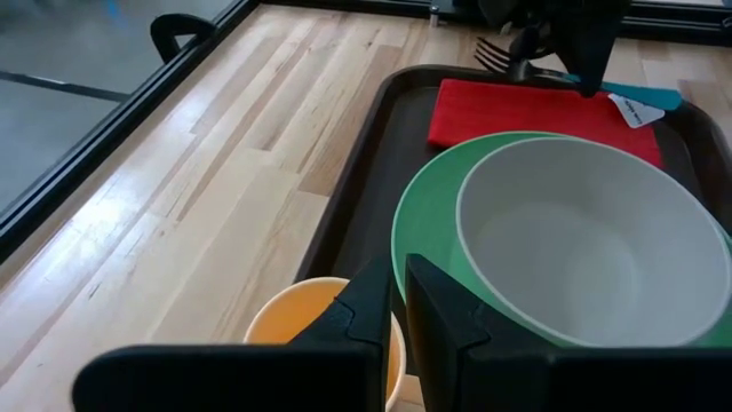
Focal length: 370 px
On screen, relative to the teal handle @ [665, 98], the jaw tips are lower.
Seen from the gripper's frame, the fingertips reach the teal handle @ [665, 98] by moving 29.7 centimeters to the right, 3.3 centimeters up and 30.3 centimeters forward.
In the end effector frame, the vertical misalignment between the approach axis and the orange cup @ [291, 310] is 7.6 centimeters down.
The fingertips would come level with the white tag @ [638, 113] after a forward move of 30.6 centimeters.
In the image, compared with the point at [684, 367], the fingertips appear higher.
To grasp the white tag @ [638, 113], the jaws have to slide right.
